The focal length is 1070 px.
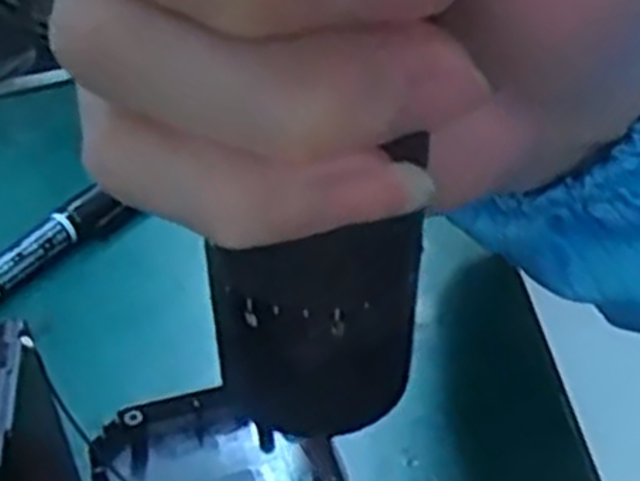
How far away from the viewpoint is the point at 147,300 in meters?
0.320

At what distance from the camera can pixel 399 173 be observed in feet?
0.456

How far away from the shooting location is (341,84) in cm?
12.7

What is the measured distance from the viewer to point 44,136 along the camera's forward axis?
360mm

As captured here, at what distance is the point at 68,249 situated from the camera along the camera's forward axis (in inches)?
12.00

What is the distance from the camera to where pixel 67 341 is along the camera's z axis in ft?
0.998

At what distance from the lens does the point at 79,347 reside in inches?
12.07

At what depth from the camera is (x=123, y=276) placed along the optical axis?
31.6 cm

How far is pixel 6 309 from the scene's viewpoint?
29.3 cm
